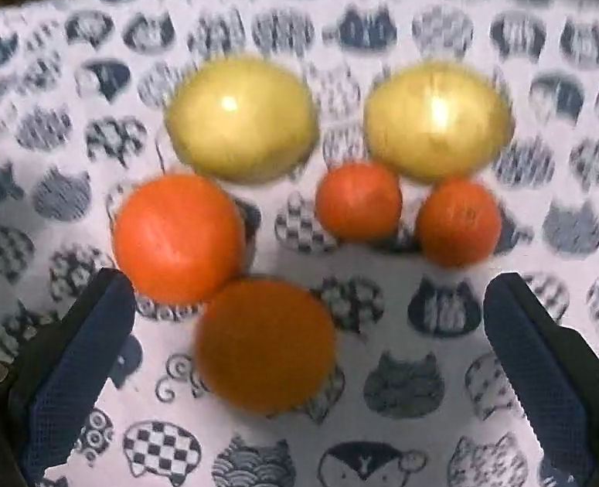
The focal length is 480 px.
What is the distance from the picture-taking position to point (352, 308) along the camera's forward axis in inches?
9.84

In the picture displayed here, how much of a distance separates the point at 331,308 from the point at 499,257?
9.7 centimetres

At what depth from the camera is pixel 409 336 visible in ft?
0.793

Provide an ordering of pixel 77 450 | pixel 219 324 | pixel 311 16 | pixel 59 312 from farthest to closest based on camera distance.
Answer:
pixel 311 16 → pixel 59 312 → pixel 77 450 → pixel 219 324

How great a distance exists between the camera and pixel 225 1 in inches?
11.77

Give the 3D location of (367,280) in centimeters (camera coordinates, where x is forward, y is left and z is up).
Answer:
(25.4, -3.6, -2.1)

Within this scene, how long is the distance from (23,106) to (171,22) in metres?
0.123

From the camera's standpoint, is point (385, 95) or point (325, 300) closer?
point (385, 95)

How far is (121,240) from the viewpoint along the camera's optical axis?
215mm

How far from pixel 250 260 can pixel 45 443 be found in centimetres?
19.1

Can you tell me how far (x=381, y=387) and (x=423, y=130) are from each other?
130mm

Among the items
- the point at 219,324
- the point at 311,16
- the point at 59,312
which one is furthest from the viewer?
the point at 311,16

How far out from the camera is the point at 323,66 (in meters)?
0.291

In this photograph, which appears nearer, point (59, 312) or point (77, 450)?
point (77, 450)

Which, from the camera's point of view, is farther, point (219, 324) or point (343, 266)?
point (343, 266)

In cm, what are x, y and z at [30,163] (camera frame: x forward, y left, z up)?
(27.0, 17.4, 4.4)

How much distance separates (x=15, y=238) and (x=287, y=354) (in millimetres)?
183

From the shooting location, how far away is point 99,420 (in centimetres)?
23.1

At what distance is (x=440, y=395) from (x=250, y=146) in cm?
15.8

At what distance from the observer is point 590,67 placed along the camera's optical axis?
0.265m

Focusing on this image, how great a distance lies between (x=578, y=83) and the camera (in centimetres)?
26.7

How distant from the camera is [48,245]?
0.847ft

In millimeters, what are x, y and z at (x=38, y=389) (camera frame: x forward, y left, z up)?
(75, 47, -29)
